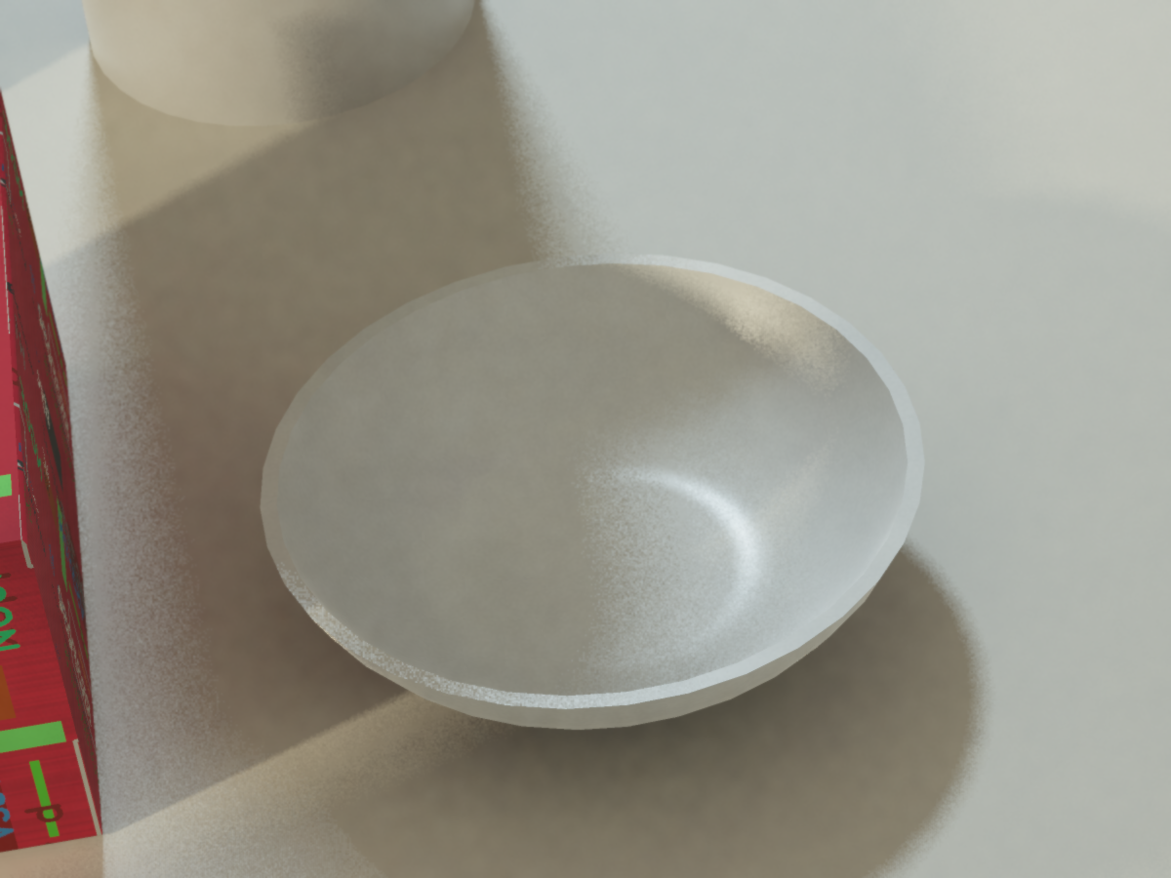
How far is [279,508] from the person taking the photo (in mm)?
623

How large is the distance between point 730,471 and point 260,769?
10.7cm

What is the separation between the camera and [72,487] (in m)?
0.67

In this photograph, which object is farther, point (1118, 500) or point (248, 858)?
point (1118, 500)

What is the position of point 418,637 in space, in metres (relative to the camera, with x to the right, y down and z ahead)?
(-0.030, 0.036, 0.629)

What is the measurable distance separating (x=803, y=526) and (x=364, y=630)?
8.5cm

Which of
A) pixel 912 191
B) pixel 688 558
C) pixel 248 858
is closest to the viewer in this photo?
pixel 248 858

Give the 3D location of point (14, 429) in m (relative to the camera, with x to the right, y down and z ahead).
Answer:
(-0.095, -0.002, 0.581)

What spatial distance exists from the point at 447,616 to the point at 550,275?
0.238ft

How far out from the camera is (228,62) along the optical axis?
74.7 centimetres

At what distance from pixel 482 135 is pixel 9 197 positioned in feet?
0.47

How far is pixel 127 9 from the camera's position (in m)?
0.75

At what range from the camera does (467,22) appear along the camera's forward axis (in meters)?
0.78

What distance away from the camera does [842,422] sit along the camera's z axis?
0.65m

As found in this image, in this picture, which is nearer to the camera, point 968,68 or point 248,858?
point 248,858

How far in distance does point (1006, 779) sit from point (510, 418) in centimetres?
12.5

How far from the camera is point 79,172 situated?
29.56 inches

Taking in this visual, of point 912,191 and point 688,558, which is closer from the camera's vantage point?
point 688,558

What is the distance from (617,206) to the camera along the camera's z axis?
2.388ft

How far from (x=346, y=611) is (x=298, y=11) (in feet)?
0.56

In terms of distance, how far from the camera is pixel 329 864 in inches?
23.63

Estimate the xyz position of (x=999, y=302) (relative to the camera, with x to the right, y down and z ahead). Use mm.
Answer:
(83, -27, 696)

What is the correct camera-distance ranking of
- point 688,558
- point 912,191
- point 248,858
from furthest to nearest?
point 912,191, point 688,558, point 248,858
